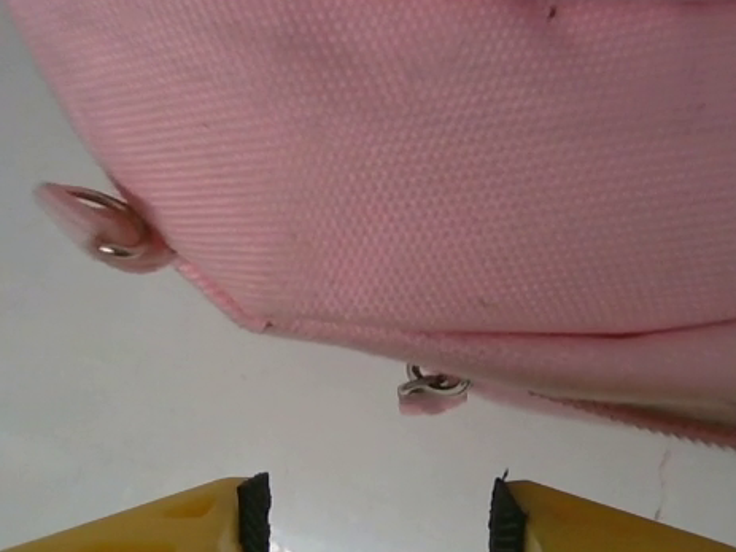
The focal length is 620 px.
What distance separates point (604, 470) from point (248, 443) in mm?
112

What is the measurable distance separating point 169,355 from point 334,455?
69 mm

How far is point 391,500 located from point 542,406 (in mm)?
55

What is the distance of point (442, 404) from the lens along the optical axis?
182mm

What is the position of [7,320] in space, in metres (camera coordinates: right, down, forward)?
(-0.140, 0.017, 0.240)

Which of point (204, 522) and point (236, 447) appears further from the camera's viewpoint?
point (236, 447)

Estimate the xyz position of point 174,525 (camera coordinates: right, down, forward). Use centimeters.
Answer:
(-2.3, 3.0, 7.4)

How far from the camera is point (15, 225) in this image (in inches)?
9.62

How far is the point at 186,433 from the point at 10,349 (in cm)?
8.4

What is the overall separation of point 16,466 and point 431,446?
6.24 inches

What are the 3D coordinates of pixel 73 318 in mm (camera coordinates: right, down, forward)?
(-110, 16, 232)

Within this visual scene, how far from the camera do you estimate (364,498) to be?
7.62 inches

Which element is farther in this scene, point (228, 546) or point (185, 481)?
point (185, 481)

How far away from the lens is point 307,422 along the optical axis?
202 mm

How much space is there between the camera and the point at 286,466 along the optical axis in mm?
202

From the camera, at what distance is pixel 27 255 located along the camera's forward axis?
241 millimetres

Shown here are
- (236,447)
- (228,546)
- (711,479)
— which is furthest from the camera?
(236,447)

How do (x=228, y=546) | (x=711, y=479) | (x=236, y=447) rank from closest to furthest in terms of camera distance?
1. (x=228, y=546)
2. (x=711, y=479)
3. (x=236, y=447)

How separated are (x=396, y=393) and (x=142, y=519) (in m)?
0.124

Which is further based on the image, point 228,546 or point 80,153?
point 80,153

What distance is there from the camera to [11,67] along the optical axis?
253mm

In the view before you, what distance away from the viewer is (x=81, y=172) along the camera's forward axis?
237 millimetres

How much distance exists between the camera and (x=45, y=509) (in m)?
0.226
